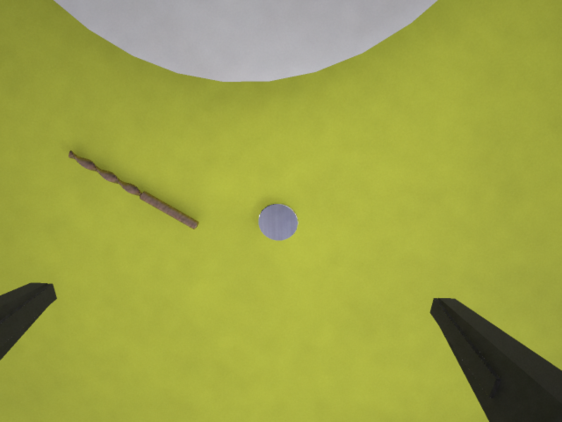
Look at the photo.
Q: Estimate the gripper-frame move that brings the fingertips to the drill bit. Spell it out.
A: Five centimetres to the left, two centimetres up, five centimetres forward.
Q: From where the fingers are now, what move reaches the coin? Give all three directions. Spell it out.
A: One centimetre to the right, zero centimetres up, five centimetres forward.
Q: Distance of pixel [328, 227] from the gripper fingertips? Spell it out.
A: Six centimetres.
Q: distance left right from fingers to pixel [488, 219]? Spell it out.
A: Ten centimetres to the right.
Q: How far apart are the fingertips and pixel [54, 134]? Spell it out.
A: Eleven centimetres.
